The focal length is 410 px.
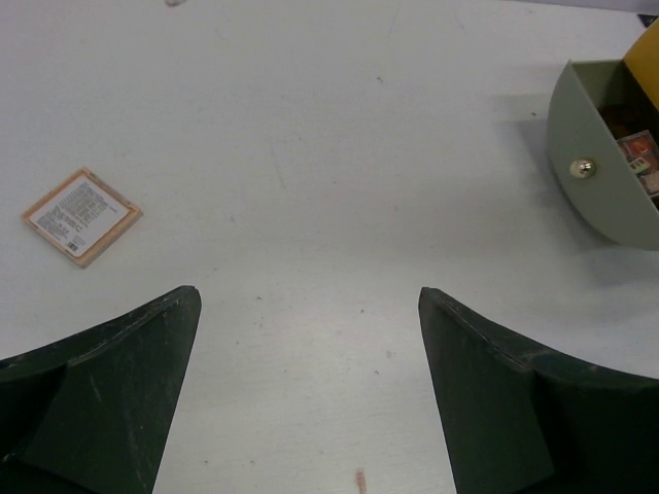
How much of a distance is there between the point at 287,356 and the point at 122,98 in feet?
1.03

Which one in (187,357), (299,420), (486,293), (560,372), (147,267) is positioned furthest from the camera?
(486,293)

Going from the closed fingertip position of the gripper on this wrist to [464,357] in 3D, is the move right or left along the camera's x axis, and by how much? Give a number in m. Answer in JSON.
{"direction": "right", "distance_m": 0.042}

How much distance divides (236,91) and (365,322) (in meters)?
0.29

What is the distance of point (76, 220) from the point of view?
1.143ft

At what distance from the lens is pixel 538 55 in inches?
22.13

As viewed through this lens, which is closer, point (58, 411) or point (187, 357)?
point (58, 411)

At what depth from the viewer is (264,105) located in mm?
445

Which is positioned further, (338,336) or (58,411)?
(338,336)

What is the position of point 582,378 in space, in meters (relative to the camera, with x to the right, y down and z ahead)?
(0.044, 0.021, 0.067)

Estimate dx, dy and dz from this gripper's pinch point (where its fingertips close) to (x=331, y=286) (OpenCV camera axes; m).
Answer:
(0.014, 0.016, 0.227)

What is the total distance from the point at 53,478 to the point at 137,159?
368mm

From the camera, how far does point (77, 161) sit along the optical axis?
0.38 metres

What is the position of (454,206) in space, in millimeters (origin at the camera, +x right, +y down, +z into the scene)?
(143, -48, 436)

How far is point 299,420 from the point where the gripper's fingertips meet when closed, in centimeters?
21.5

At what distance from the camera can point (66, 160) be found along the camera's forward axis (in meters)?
0.38

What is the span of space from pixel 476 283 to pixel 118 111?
0.40 m

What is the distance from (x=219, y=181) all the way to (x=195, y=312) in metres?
0.27

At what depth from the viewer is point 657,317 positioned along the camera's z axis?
0.42 meters

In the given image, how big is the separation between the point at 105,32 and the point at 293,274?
35.0 cm

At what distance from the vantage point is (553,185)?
0.47 meters

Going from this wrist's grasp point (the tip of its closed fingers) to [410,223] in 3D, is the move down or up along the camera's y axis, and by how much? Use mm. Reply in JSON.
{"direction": "up", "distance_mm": 45}

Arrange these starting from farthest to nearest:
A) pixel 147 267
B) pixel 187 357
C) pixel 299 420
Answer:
pixel 147 267 > pixel 299 420 > pixel 187 357

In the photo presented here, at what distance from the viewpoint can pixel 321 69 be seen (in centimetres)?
48.1

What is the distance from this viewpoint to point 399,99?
48.4 centimetres

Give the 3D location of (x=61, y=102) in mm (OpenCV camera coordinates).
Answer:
(-262, -150, 402)

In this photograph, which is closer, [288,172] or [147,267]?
[147,267]
